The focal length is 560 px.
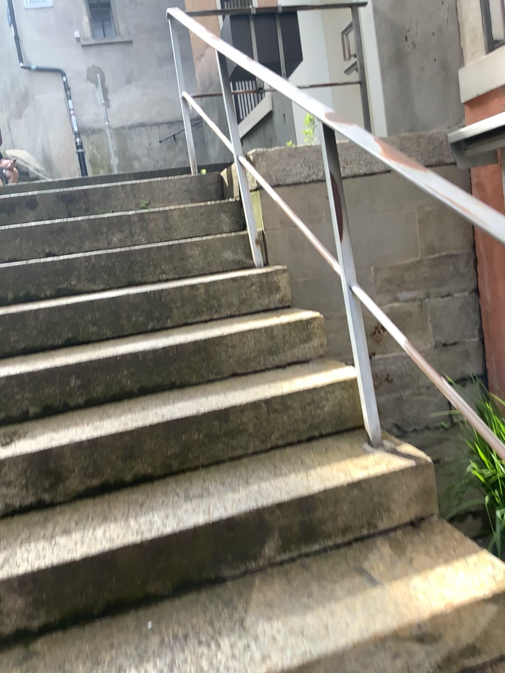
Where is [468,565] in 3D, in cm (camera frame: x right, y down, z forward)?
(50, 54, 129)

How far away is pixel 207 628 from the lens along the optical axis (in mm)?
1201

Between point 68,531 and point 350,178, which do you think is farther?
point 350,178

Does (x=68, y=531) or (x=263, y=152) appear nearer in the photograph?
(x=68, y=531)

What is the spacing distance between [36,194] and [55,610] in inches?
90.8

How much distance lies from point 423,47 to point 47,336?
2380mm

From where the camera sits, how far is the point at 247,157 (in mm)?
2551

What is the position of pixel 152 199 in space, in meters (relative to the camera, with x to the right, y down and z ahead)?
(-0.54, -0.71, 3.06)

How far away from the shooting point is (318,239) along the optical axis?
2.61 metres

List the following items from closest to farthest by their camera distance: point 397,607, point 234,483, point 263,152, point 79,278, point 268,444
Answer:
point 397,607
point 234,483
point 268,444
point 79,278
point 263,152

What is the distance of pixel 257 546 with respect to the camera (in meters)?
1.38

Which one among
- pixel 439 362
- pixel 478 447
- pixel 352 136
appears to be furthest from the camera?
pixel 439 362

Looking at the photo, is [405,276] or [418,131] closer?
[405,276]

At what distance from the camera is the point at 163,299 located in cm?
220

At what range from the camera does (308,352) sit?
6.71 feet

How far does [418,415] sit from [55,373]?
1.76m

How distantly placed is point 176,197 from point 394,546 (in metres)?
2.24

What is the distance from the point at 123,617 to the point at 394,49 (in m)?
3.14

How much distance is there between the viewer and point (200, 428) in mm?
1624

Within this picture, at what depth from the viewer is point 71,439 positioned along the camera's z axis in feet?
5.10

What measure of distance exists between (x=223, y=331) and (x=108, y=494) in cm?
71

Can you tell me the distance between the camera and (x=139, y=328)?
2125 mm

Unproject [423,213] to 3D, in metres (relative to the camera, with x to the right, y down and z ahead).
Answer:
(0.85, -0.57, 2.75)
